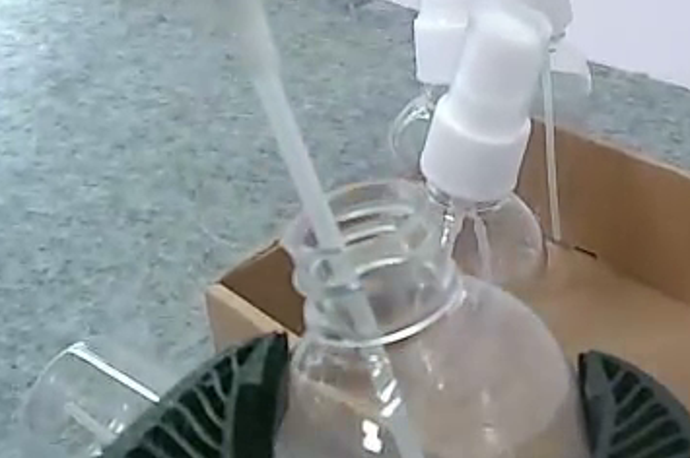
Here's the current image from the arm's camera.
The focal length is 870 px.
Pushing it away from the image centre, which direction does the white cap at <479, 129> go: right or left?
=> right
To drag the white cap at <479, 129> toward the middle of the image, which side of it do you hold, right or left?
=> left
